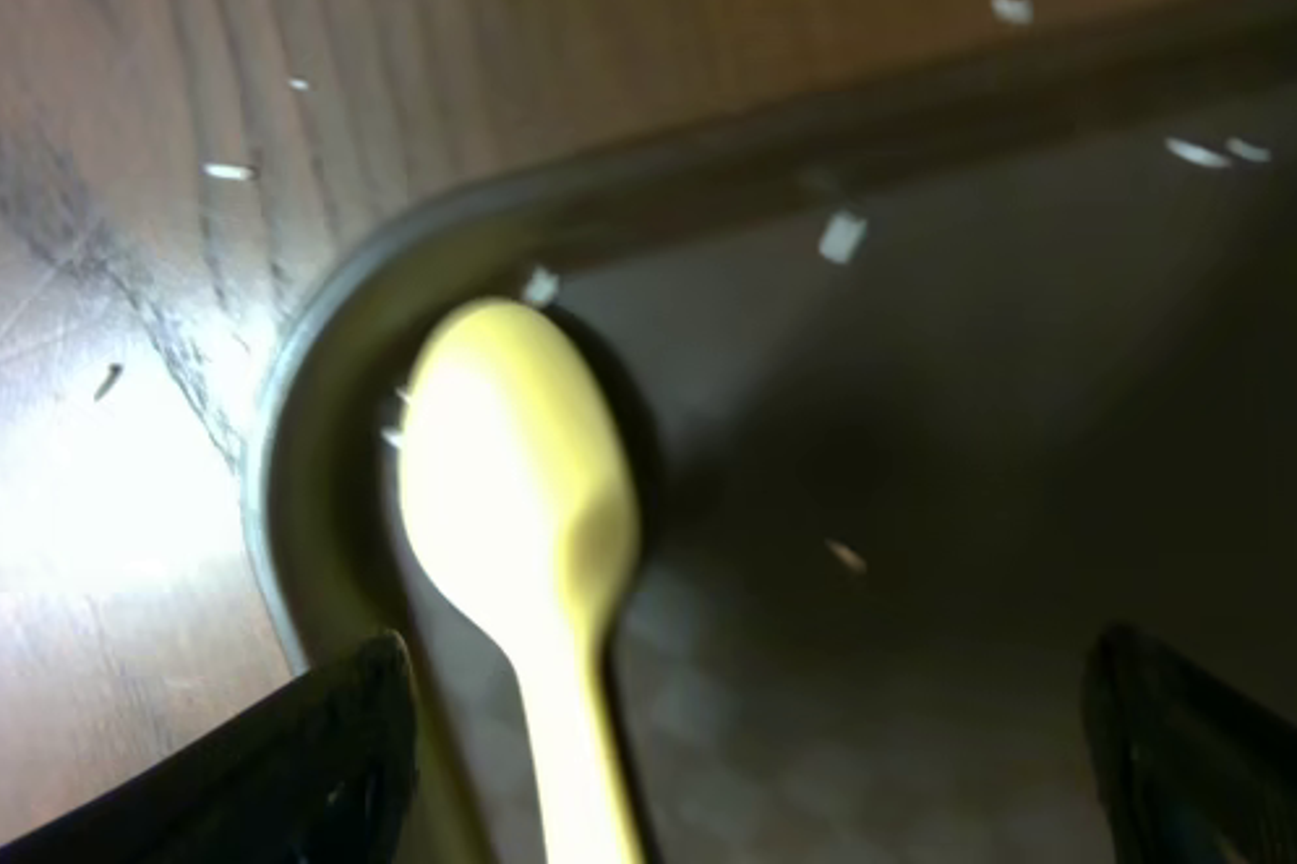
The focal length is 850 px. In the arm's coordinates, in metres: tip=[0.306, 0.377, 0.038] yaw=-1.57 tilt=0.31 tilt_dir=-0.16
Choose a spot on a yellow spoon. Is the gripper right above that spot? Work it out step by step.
Yellow spoon: at (520, 484)
Where the gripper would land: (719, 567)
Error right in the picture ≈ -0.030 m
Error up in the picture ≈ 0.016 m
Picture right, in the arm's axes = (cos(yaw), sin(yaw)) = (cos(-1.57), sin(-1.57)) = (0.001, -1.000)
Picture up, in the arm's axes = (-sin(yaw), cos(yaw)) = (1.000, 0.001)
Move = error right * picture right + error up * picture up = -0.030 * (0.001, -1.000) + 0.016 * (1.000, 0.001) = (0.016, 0.030) m
New position = tip + move = (0.306, 0.377) + (0.016, 0.030) = (0.322, 0.407) m
Length of the move = sqrt(0.016^2 + 0.030^2) = 0.034 m
Lined up (within 0.02 m)? 0.034 >= 0.02, so no
